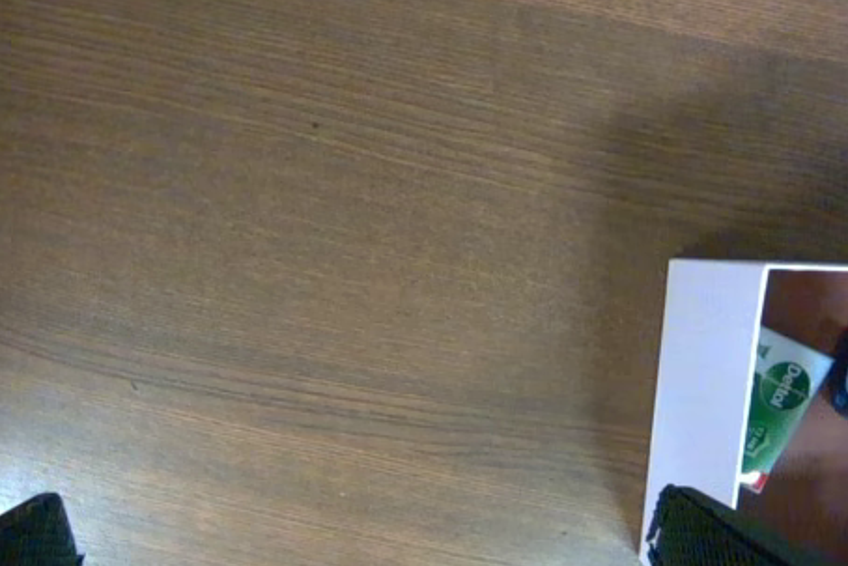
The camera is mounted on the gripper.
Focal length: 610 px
Fingertips to the green packet near column 791, row 365: how far in cm?
Answer:
I'd put it at 33.4 cm.
